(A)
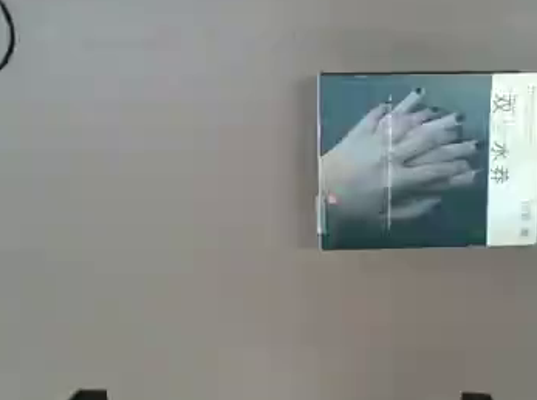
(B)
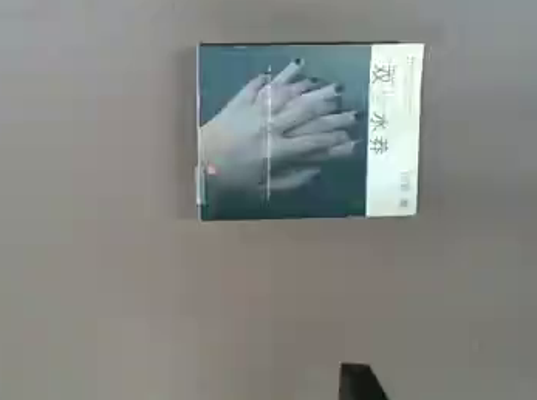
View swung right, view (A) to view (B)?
Yes
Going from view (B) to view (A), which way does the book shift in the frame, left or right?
Right
